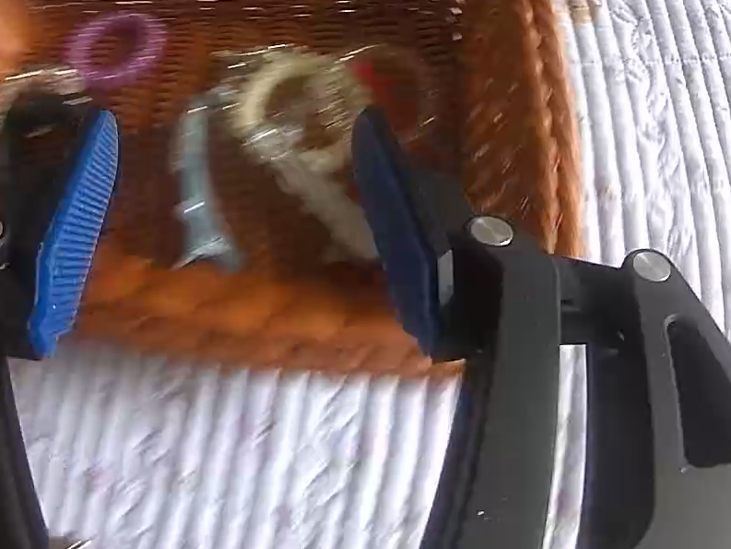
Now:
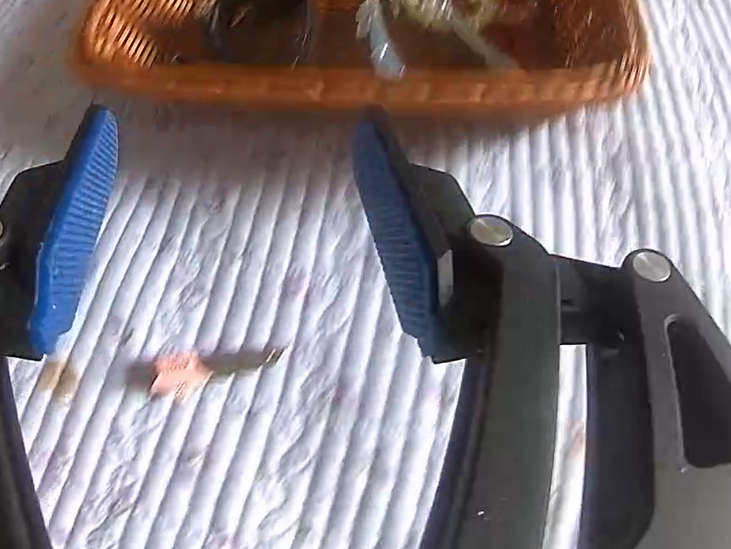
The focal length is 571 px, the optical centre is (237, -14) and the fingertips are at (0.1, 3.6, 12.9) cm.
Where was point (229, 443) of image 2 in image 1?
out of view
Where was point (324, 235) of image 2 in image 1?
[126, 431]
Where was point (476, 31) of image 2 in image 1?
[330, 177]
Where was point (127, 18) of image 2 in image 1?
out of view
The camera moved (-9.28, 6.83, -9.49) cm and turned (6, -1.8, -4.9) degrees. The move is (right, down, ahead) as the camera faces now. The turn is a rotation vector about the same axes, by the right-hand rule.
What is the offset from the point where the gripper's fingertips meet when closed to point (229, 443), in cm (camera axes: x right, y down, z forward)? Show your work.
Match in image 1: out of view, so can't triangulate
Estimated depth ≈ 17.7 cm
Right of the camera ≈ -0.3 cm
Down from the camera ≈ 18.6 cm
Offset = (right, down, depth) - fingertips = (-0.3, 18.6, 17.7) - (0.1, 3.6, 12.9) = (-0.4, 15.0, 4.8) cm
Between the fingers? no
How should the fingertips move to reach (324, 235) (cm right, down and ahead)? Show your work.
Match in image 1: (126, 431)
Lens distortion: too large to triangulate
Estimated depth ≈ 24.6 cm
Right of the camera ≈ 4.0 cm
Down from the camera ≈ 11.6 cm
Offset = (right, down, depth) - fingertips = (4.0, 11.6, 24.6) - (0.1, 3.6, 12.9) = (3.9, 8.0, 11.7) cm
Between the fingers? no
